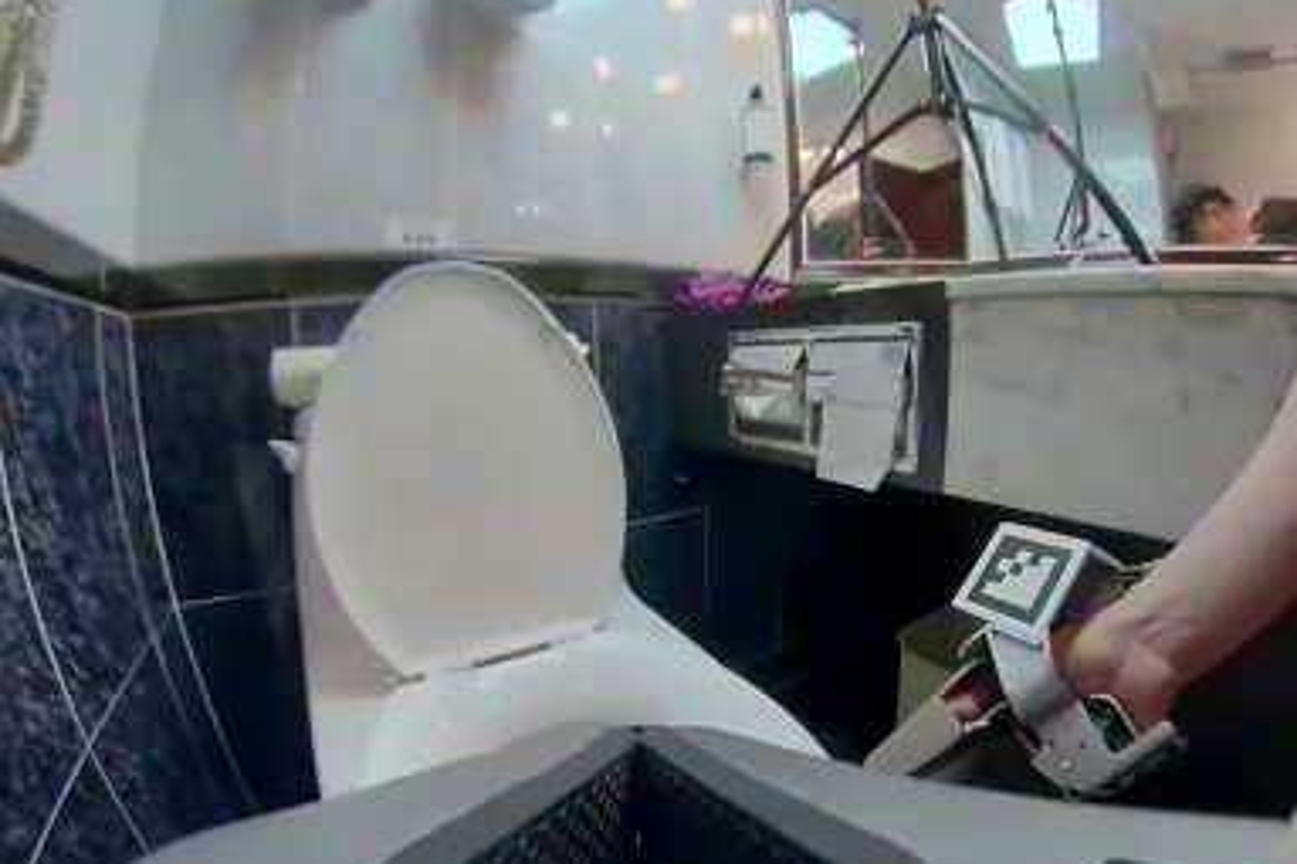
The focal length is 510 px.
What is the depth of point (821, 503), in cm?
119.4
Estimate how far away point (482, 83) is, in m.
0.674
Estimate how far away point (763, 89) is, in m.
0.878
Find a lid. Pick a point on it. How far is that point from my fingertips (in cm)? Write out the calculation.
Where the fingertips would meet: at (671, 707), depth ≈ 11.0 cm
Lid: at (462, 476), depth ≈ 54.5 cm
Ahead = object depth - fingertip depth = 54.5 - 11.0 = 43.5 cm
Right of the fingertips ≈ -19.8 cm
Down from the fingertips ≈ -4.9 cm
Total distance = √(ahead² + right² + down²) = √(43.5² + (-19.8)² + (-4.9)²) = 48.0 cm
